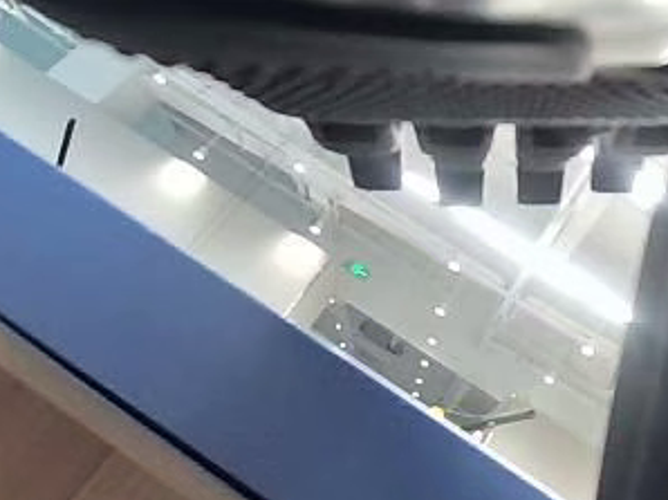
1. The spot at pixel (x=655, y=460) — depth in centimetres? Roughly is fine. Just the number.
6
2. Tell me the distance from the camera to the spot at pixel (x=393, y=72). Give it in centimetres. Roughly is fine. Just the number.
6
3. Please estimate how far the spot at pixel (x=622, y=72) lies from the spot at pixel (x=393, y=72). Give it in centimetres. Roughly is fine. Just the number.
2
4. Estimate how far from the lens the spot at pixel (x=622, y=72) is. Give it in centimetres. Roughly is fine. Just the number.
6
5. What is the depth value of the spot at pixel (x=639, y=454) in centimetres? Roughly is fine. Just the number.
6
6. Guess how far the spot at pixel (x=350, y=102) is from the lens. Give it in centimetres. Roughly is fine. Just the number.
7
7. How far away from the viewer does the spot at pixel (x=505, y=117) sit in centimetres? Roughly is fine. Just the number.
7
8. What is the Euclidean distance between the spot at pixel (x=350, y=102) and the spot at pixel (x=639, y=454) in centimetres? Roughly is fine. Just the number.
5
